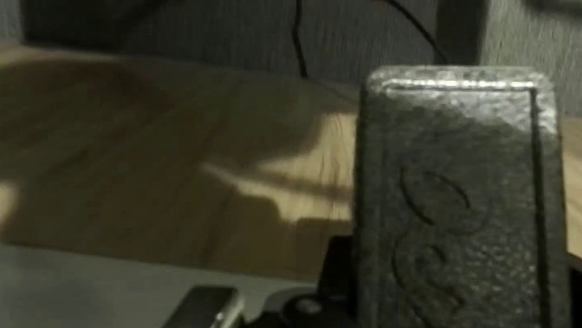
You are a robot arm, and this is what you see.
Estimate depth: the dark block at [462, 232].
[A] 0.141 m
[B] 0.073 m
A
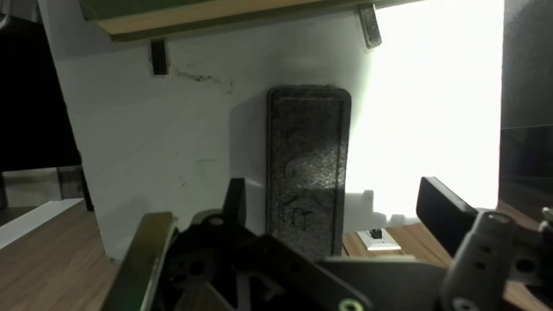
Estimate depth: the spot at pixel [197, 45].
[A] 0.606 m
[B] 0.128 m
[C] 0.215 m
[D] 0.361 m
C
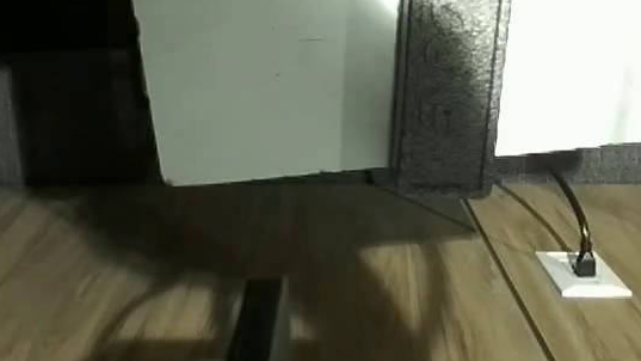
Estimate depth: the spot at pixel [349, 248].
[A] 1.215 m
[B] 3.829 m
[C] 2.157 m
A
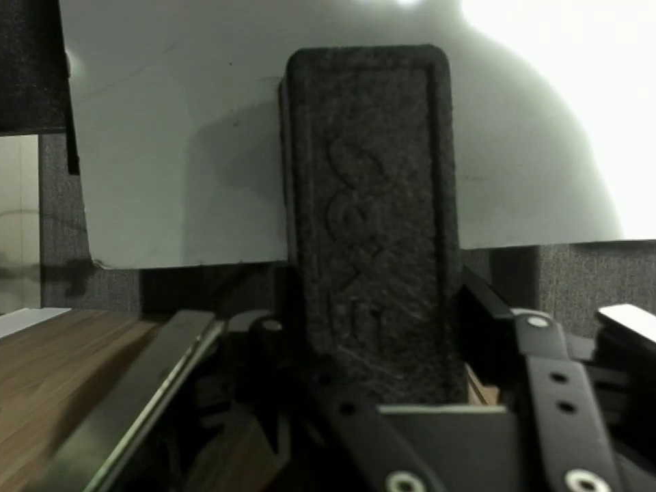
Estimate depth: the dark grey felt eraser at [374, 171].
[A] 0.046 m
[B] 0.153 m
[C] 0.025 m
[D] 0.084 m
B
